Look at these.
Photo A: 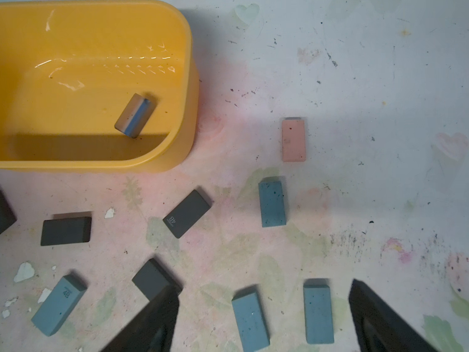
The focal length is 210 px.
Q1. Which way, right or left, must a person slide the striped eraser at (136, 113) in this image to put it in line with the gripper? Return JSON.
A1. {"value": "right"}

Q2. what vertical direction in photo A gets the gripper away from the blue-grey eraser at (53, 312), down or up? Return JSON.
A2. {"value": "up"}

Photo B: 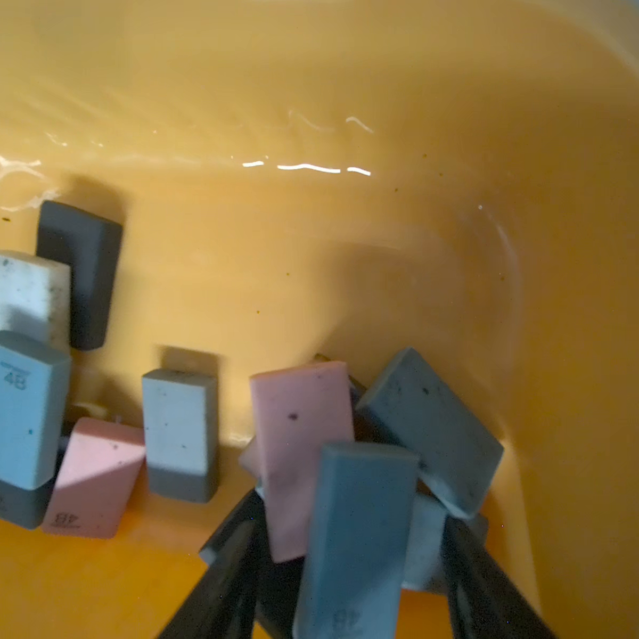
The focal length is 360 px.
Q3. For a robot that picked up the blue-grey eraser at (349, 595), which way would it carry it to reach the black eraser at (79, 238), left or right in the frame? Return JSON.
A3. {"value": "left"}

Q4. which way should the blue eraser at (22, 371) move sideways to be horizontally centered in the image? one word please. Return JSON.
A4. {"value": "right"}

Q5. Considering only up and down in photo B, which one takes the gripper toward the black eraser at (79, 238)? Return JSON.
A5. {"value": "up"}

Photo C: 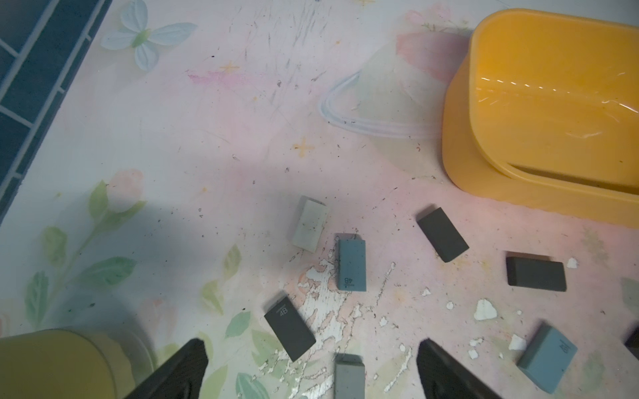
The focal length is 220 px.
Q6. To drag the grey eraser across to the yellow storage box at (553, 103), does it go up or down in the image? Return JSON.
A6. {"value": "up"}

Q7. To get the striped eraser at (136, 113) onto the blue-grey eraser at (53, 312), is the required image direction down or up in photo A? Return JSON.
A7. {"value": "down"}

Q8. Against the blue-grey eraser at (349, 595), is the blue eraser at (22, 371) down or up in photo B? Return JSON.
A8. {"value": "up"}

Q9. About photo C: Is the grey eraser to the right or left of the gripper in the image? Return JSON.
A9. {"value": "right"}

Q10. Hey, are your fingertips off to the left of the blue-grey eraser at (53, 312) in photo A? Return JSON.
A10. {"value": false}

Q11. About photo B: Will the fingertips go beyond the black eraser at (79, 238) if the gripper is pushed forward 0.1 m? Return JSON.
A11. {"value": true}

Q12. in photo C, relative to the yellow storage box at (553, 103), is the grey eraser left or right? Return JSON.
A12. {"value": "left"}

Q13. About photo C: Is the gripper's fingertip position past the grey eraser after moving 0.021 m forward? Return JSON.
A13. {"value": false}

